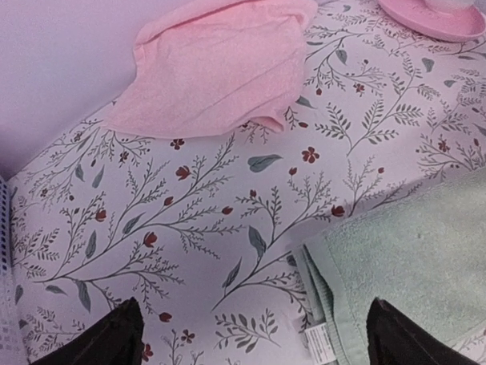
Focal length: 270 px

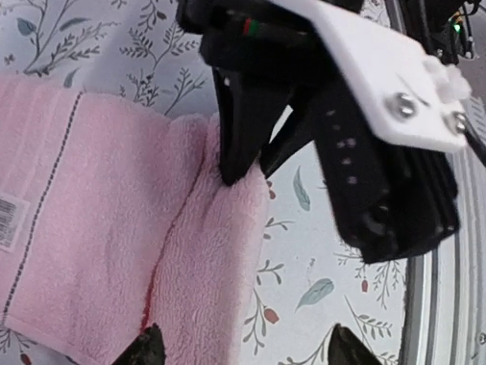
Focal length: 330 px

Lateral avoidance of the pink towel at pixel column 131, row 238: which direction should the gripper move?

Right.

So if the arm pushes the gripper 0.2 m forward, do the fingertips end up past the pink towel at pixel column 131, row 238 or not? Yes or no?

Yes.

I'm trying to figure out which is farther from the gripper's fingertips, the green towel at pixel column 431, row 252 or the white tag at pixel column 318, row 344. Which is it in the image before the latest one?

The green towel.

